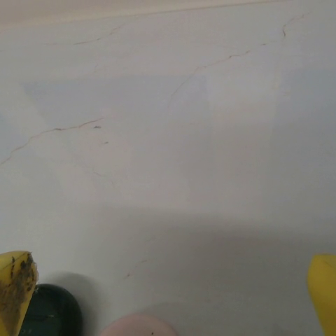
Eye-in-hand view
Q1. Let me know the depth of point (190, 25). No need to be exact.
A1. 35 cm

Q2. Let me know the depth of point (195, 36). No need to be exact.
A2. 33 cm

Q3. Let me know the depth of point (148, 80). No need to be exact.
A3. 29 cm

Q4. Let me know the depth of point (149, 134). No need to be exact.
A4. 24 cm

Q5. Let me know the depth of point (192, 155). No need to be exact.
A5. 21 cm

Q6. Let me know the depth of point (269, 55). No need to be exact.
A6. 28 cm

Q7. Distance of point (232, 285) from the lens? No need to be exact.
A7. 15 cm

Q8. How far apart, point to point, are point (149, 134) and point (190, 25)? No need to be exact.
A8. 20 cm

